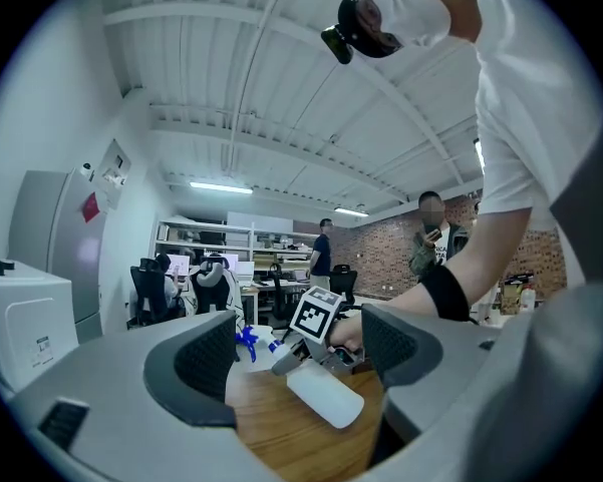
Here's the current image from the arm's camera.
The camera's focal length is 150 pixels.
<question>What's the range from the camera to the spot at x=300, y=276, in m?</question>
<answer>3.03 m</answer>
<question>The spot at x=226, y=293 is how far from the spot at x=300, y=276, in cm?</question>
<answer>177 cm</answer>
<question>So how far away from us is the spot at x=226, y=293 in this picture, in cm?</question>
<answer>145 cm</answer>
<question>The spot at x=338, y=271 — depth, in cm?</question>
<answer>243 cm</answer>
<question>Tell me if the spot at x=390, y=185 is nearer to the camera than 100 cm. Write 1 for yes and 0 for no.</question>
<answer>0</answer>
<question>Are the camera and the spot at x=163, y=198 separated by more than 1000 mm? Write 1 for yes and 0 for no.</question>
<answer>1</answer>
